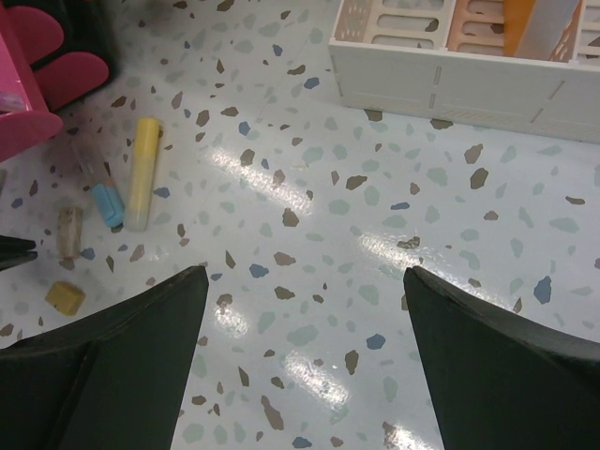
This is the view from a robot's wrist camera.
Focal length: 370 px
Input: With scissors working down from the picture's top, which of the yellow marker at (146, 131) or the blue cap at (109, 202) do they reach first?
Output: the yellow marker
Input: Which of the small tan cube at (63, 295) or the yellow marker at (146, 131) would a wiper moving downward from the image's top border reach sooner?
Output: the yellow marker
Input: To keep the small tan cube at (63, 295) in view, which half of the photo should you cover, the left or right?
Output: right
